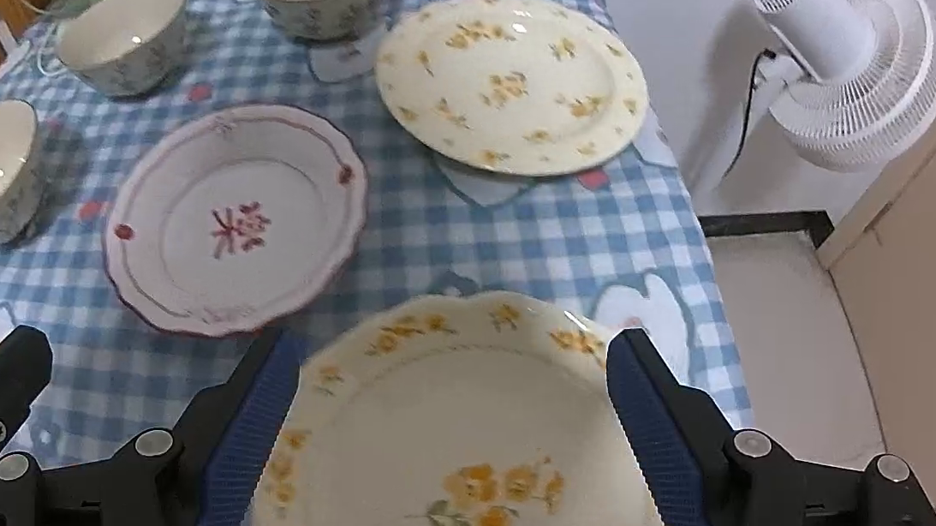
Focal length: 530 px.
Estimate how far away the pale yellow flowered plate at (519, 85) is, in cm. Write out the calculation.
Physical span ≈ 20.3 cm
Edge pixels: (383, 44), (643, 122)
Span in pixels = √((643 - 383)² + (122 - 44)²) = 271 px
Depth = focal length · physical span / span in pixels = 530 · 20.3 / 271 = 39.7 cm
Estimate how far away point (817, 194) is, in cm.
107.9
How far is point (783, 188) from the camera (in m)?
1.06
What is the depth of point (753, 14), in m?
0.67
